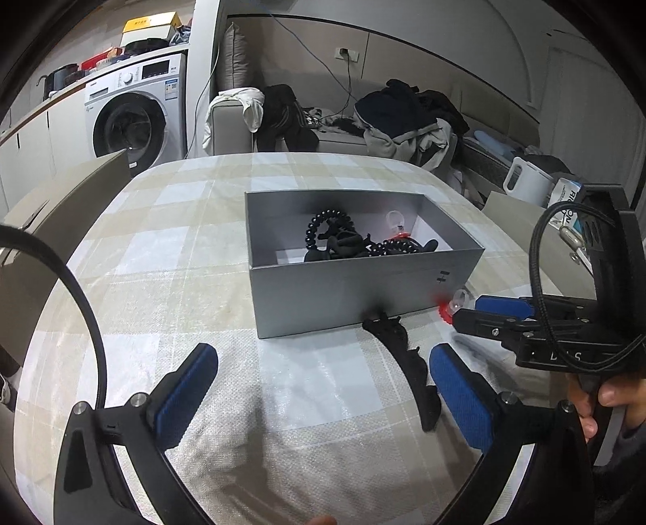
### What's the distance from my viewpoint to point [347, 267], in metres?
0.140 metres

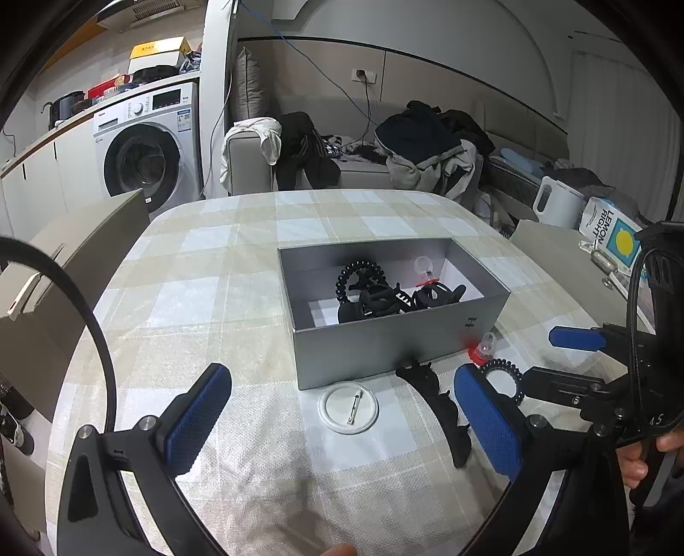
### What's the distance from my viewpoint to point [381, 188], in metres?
1.173 metres

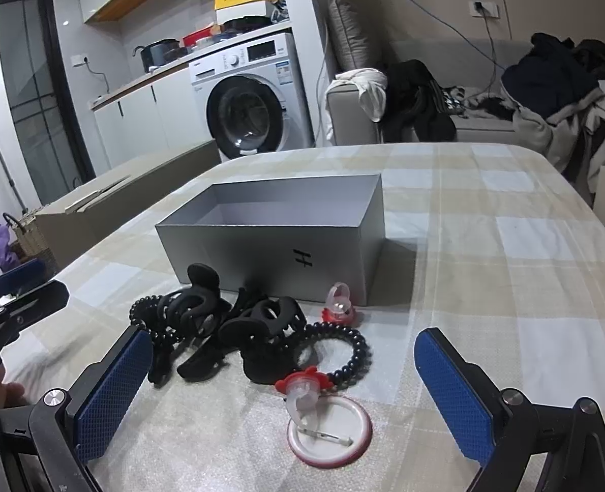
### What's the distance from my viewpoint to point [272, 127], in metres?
1.407 metres

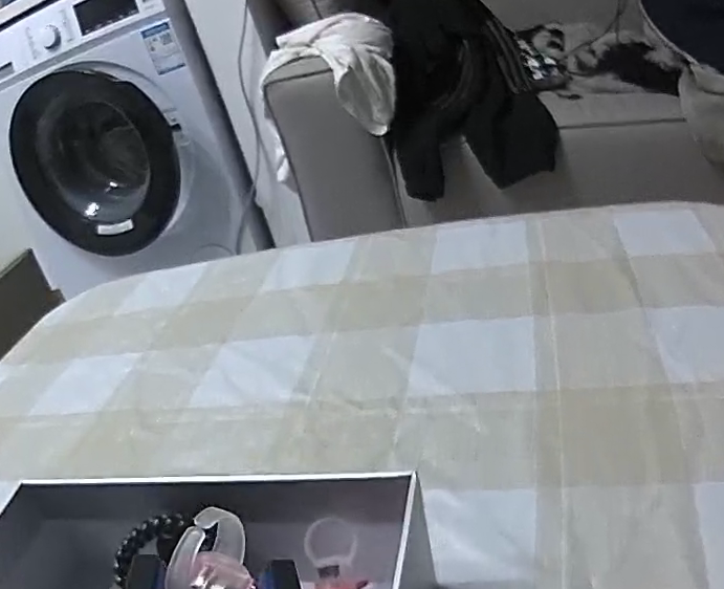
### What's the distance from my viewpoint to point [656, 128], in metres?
1.006 metres

